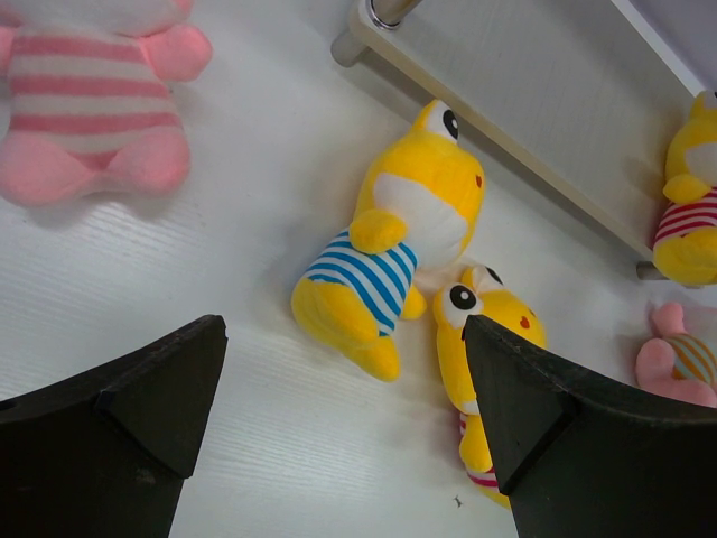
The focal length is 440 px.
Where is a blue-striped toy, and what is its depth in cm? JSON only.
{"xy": [424, 185], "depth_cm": 29.1}
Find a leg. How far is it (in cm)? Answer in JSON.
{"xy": [38, 173], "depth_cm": 21.4}
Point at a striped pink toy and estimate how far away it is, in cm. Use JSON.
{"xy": [95, 123], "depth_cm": 21.8}
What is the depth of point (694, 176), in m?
0.41
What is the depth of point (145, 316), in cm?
28.7
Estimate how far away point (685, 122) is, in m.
0.48
